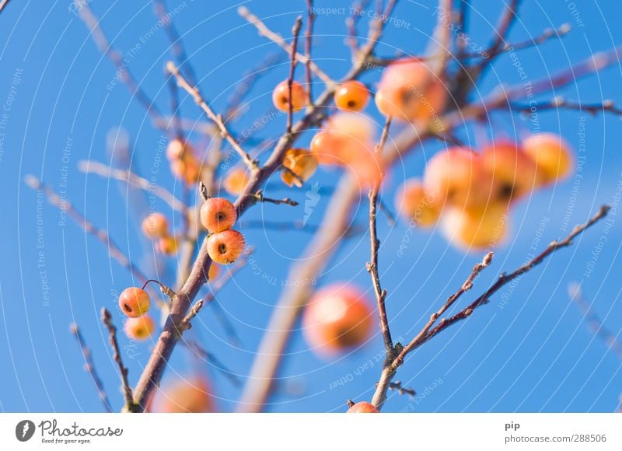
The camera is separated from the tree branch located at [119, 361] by 20.6 inches.
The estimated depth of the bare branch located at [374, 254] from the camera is 21.4 inches.
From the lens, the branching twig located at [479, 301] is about 20.6 inches away.
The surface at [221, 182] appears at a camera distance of 29.5 inches.
